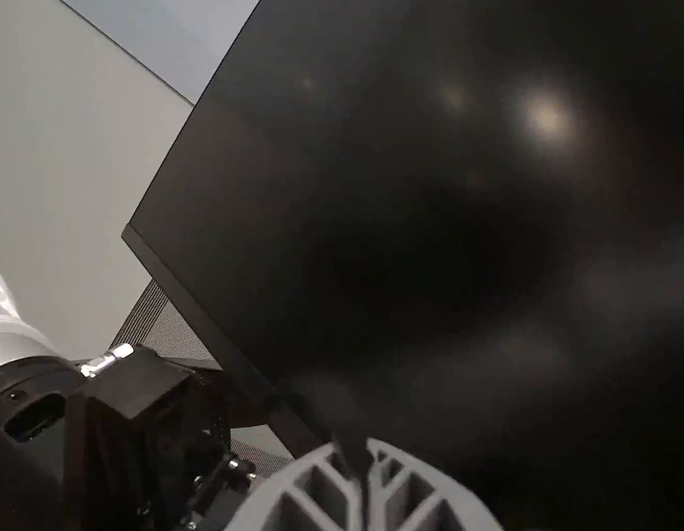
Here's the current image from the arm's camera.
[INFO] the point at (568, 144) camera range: 18 centimetres
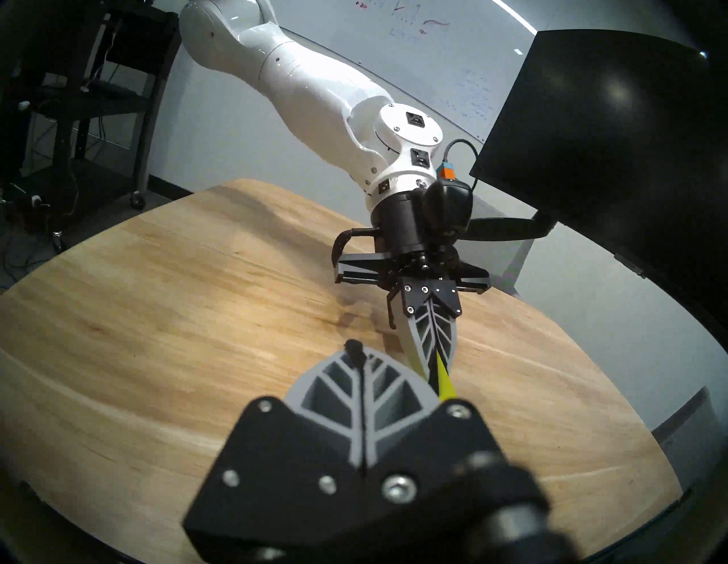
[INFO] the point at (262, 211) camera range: 42 centimetres
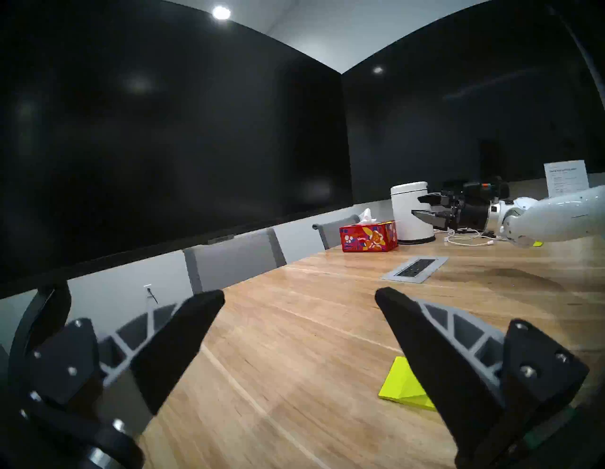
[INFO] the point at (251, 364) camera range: 36 centimetres
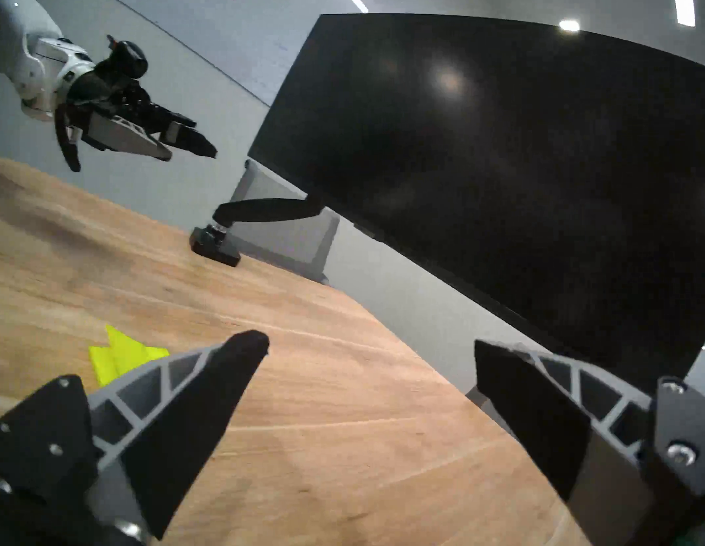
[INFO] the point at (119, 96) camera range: 30 centimetres
